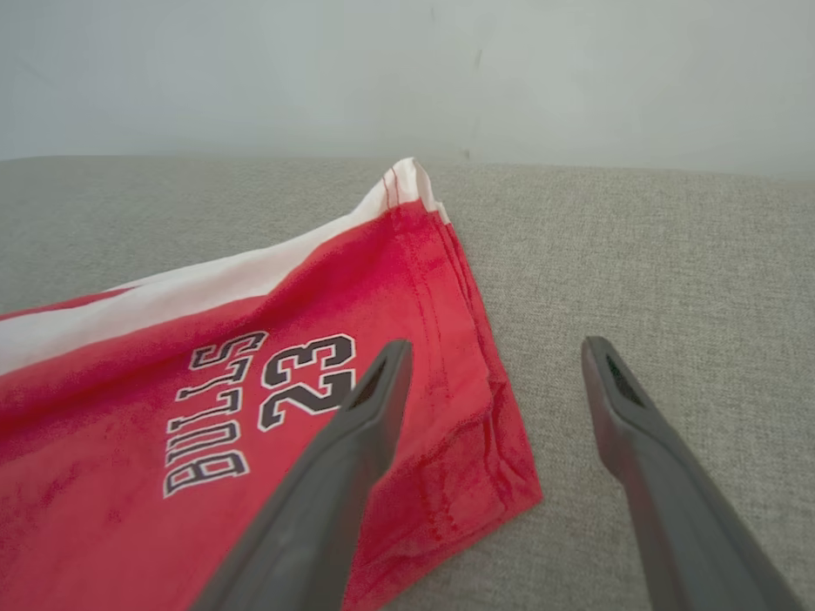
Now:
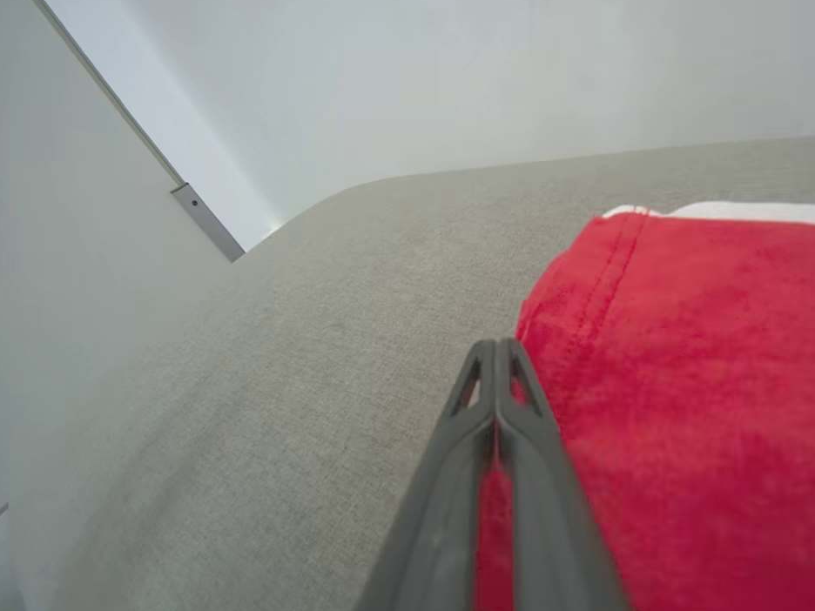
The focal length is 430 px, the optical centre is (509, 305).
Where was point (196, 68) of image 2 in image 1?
out of view
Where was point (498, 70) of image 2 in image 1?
[102, 36]
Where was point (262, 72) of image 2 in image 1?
out of view
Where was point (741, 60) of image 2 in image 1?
[368, 58]
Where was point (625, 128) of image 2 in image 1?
[276, 120]
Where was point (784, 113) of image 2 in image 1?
[426, 121]
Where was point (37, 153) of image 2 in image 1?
out of view
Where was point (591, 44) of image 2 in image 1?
[201, 17]
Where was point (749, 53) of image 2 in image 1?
[373, 51]
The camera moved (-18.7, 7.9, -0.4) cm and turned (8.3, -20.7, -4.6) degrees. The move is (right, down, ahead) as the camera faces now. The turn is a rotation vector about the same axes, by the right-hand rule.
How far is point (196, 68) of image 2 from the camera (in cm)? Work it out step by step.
Same point in image 1: out of view, so can't triangulate
Depth by eye ≈ 82.6 cm
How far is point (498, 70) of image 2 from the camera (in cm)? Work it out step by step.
Same point in image 1: (102, 36)
Lens distortion: too large to triangulate
Depth by eye ≈ 53.0 cm
